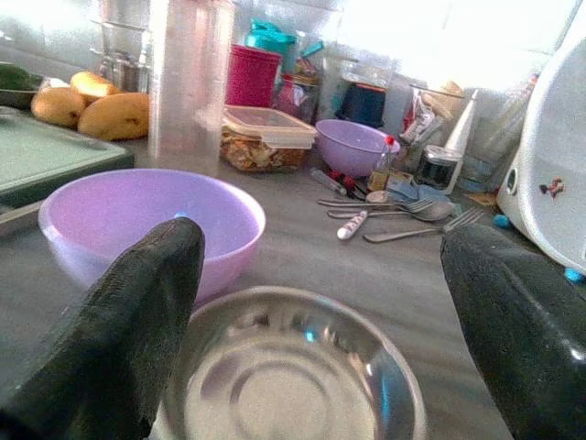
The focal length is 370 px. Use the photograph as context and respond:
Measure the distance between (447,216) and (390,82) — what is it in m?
0.315

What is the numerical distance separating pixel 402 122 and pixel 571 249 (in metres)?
0.366

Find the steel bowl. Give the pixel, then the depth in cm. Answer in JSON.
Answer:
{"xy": [293, 389], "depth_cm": 20.1}

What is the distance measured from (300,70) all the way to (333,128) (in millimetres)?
144

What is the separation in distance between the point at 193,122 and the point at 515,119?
1.715ft

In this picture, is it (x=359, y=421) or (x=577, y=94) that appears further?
(x=577, y=94)

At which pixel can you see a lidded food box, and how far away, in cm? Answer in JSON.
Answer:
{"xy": [265, 137], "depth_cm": 47.9}

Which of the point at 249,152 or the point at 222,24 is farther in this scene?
the point at 249,152

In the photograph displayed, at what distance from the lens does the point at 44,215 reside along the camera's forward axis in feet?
0.684

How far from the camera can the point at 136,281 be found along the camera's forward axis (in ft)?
0.212

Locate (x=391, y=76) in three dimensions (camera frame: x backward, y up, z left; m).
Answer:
(-0.685, 0.255, -0.184)

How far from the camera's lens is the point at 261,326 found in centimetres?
22.5

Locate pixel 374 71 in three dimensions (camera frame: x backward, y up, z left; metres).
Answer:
(-0.677, 0.262, -0.151)

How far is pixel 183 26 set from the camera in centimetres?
35.9

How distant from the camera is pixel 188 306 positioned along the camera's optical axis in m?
0.090

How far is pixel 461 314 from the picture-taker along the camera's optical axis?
89 mm

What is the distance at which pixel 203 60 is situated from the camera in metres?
0.376

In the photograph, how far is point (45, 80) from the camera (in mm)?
657
